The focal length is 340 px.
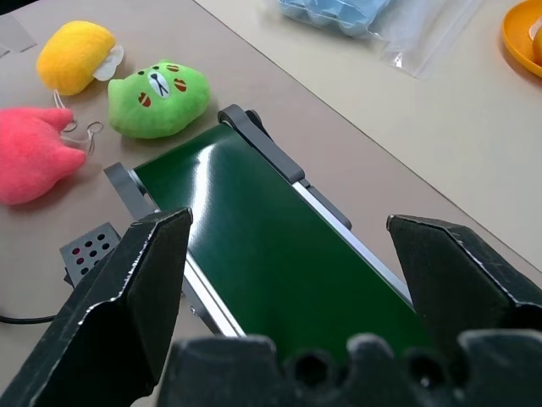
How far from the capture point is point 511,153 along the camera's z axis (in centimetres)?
32.4

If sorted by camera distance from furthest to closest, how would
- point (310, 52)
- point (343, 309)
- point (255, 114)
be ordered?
point (310, 52) → point (255, 114) → point (343, 309)

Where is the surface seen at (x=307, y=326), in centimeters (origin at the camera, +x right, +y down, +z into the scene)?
(2.2, 6.5, 17.5)

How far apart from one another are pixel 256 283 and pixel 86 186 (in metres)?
0.217

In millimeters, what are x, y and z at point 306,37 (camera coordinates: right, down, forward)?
(53, -222, 451)

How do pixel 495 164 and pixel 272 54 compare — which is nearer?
pixel 495 164

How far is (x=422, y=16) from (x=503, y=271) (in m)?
0.488

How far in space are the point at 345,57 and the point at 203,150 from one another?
267mm

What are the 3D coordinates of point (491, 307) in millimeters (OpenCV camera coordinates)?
(42, 20, 62)

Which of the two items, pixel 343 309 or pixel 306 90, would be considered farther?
pixel 306 90

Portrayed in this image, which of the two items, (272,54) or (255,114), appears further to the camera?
(272,54)

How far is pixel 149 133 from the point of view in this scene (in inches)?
12.77

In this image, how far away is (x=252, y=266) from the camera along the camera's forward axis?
0.197m

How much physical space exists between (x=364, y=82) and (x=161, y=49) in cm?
27.0

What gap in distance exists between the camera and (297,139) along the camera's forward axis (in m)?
0.346

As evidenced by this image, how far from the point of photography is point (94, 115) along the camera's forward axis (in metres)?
0.374

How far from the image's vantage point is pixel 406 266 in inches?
3.66

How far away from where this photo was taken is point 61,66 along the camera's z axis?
366 millimetres

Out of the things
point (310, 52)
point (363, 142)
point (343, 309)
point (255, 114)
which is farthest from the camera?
point (310, 52)

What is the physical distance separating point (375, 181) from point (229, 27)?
1.048 ft

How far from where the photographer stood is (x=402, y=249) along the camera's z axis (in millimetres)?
95

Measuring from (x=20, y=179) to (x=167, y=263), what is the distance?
0.899ft

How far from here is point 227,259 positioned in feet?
0.655
